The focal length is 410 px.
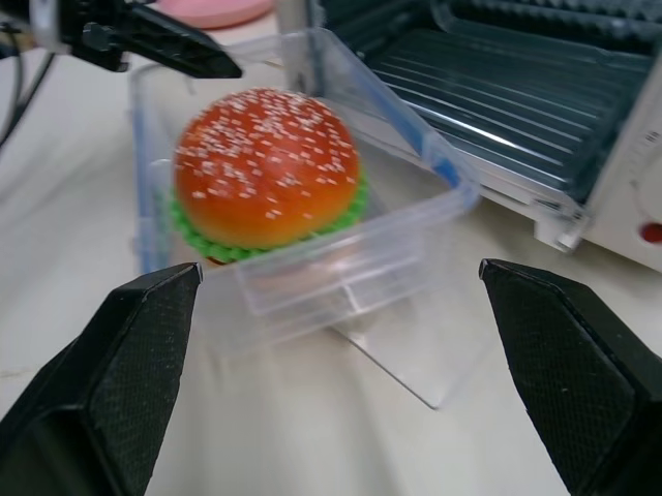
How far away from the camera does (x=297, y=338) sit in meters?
0.21

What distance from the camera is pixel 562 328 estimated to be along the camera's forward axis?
2.74 inches

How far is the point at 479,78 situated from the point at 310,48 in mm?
130

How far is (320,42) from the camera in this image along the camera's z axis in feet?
0.97

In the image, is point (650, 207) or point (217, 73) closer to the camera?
point (650, 207)

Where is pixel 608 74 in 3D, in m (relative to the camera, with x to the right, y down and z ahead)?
(0.200, -0.120, 0.284)

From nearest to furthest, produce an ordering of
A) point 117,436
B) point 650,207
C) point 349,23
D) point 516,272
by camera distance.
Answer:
point 117,436
point 516,272
point 650,207
point 349,23

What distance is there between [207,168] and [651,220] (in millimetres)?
199

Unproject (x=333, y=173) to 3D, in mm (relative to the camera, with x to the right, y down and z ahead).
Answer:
(4, -33, 185)

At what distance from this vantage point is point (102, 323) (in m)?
0.07

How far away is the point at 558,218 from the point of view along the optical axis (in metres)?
0.21

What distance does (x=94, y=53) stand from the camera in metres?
0.23

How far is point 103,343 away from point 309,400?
0.14 metres

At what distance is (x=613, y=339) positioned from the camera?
6.3 centimetres

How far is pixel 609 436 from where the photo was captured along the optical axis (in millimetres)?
59

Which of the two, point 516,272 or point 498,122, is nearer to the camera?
point 516,272

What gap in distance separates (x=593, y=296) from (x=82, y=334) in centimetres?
8.7

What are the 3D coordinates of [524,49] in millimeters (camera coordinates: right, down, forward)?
(163, -160, 329)

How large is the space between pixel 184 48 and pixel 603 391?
261 mm

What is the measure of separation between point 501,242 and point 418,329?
0.07m

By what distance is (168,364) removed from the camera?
0.08m

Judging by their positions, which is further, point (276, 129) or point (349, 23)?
point (349, 23)

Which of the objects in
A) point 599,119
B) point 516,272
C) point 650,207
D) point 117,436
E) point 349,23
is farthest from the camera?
point 349,23
